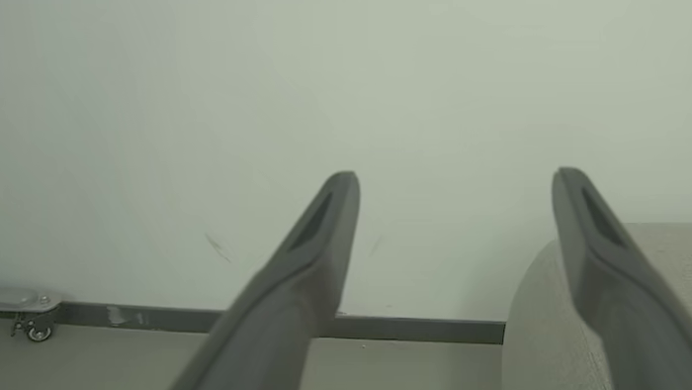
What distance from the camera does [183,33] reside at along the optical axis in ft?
2.493

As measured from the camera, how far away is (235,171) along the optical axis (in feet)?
2.730

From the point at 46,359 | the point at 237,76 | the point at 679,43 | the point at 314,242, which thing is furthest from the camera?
the point at 46,359

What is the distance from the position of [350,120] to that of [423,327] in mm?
405

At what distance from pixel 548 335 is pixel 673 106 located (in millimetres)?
422

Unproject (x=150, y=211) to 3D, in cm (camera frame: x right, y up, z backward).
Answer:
(-32.2, -2.8, -89.5)

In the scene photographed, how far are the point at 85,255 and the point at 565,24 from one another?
34.94 inches

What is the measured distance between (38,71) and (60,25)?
0.088 meters

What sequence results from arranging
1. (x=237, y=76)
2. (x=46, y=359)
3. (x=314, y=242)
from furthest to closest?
(x=46, y=359), (x=237, y=76), (x=314, y=242)

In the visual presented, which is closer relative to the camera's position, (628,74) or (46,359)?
(628,74)

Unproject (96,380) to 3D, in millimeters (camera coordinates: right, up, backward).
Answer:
(-406, -307, -876)

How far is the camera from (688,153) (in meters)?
0.651

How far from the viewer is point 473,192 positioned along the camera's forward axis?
75.9 cm

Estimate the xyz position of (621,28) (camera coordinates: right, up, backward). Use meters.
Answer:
(0.367, 0.225, -0.611)

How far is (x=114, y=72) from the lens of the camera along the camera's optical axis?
807 mm

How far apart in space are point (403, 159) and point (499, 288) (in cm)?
29.0

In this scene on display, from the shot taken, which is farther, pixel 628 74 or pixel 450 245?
pixel 450 245

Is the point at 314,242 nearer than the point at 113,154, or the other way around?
the point at 314,242

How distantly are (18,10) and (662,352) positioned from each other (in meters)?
0.950

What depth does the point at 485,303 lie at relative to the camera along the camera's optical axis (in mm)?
849

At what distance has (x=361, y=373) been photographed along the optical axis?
2.779 feet

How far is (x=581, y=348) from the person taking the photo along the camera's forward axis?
0.380 m

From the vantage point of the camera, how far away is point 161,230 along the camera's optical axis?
2.975 ft
